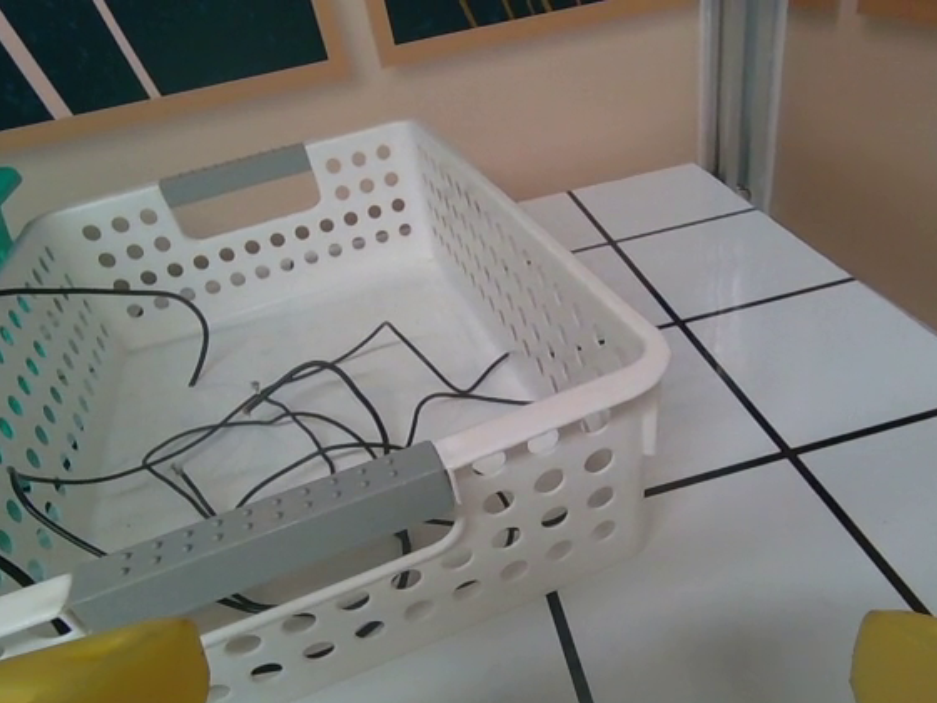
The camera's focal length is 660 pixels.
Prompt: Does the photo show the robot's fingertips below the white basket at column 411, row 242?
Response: Yes.

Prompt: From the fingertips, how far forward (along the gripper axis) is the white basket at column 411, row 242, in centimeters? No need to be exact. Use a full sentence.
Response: In the gripper's forward direction, the gap from the tips to the white basket at column 411, row 242 measures 34 centimeters.

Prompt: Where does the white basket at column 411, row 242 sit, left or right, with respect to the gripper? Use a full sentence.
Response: Relative to the gripper, the white basket at column 411, row 242 is on the left.

